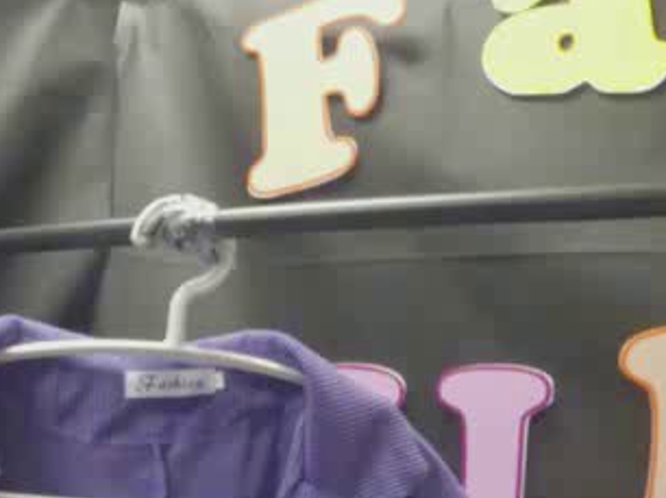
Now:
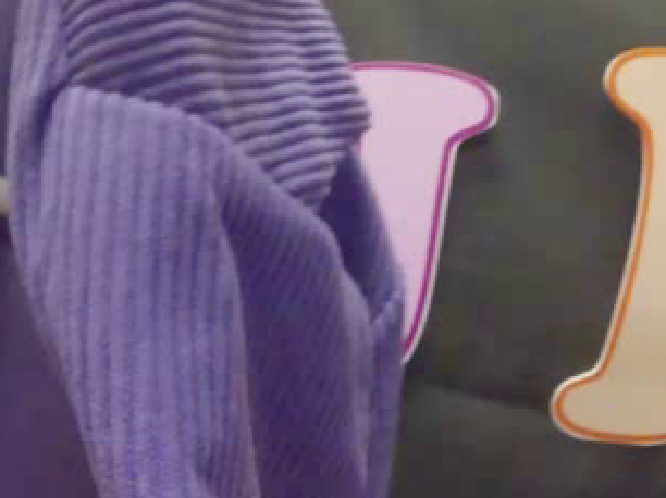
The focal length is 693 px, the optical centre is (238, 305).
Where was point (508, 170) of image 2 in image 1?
[565, 429]
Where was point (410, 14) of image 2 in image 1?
[488, 325]
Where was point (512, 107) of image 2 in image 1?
[563, 386]
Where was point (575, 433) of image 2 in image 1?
out of view
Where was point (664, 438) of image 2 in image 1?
out of view
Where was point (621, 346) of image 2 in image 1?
out of view
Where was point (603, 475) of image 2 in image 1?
out of view
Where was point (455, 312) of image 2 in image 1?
out of view
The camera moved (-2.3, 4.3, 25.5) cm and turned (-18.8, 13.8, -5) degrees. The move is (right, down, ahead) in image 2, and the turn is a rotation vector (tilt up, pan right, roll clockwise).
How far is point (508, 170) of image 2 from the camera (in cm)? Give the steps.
In image 1: (565, 429)
Lens distortion: too large to triangulate
Depth ≈ 42.9 cm
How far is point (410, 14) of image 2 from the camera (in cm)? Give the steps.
In image 1: (488, 325)
Lens distortion: too large to triangulate
Depth ≈ 44.8 cm
